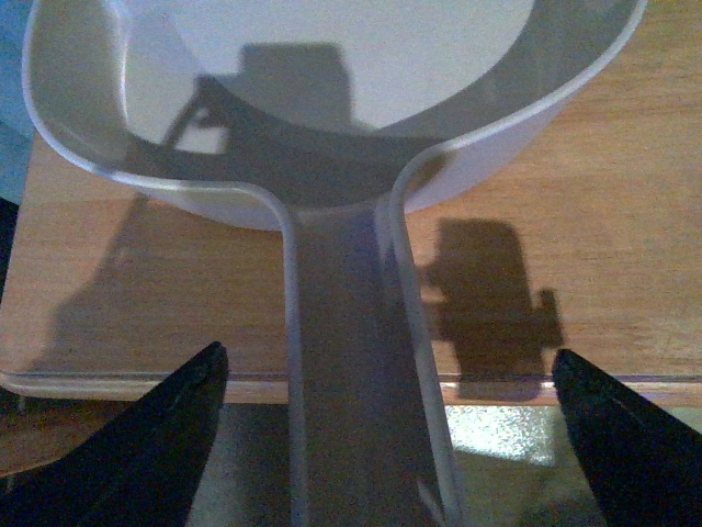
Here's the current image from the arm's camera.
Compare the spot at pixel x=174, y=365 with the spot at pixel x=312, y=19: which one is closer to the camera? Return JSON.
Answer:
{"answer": "spot at pixel x=174, y=365"}
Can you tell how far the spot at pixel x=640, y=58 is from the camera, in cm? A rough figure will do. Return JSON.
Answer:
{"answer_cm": 18}
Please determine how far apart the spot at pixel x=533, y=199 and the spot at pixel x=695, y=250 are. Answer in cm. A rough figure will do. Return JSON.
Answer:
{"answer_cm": 6}
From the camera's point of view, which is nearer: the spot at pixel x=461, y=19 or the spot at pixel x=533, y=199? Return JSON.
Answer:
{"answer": "spot at pixel x=533, y=199"}
